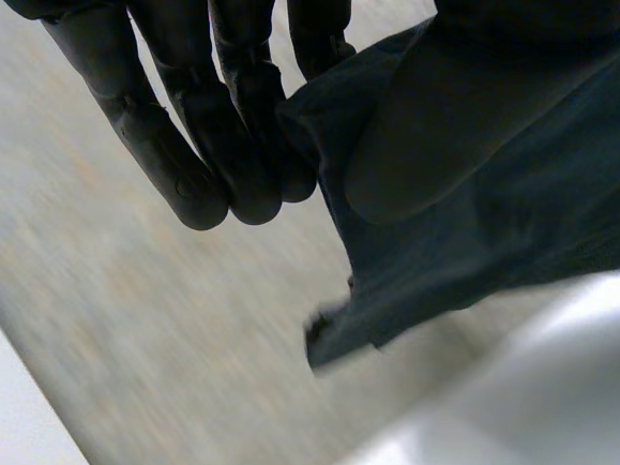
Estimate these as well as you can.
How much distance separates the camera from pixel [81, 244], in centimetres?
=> 62.5 cm
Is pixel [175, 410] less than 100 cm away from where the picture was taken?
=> yes
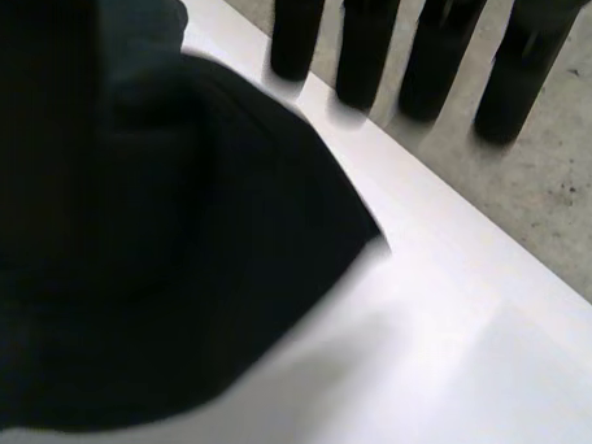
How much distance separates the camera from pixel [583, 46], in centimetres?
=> 51.5 cm
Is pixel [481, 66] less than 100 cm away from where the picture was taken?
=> yes
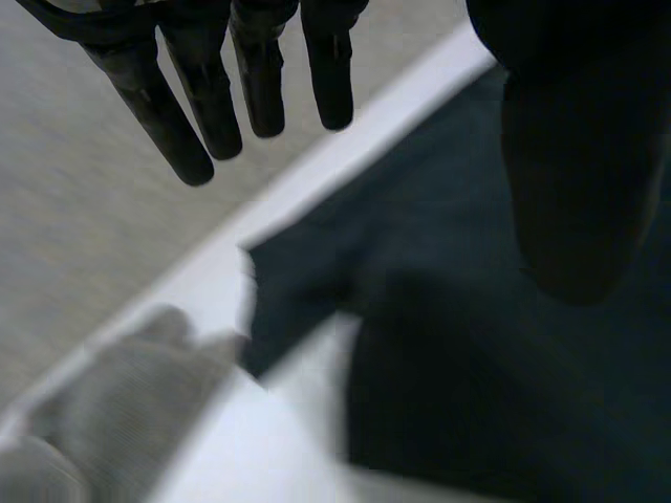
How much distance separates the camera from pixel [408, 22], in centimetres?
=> 84.0 cm
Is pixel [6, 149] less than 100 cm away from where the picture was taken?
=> yes
